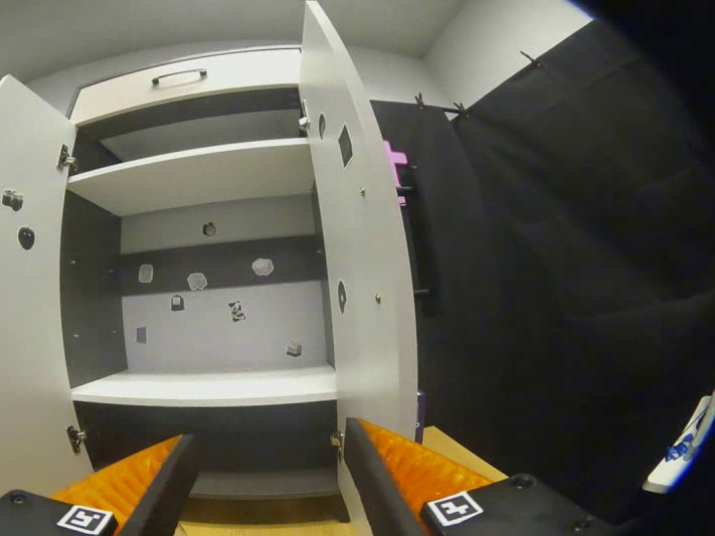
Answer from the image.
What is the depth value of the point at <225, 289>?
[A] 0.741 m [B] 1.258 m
[A]
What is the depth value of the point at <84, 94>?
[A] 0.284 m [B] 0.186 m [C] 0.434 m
[C]
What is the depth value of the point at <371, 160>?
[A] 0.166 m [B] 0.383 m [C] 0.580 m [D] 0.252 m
[D]
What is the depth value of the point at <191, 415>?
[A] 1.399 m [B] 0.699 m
[B]
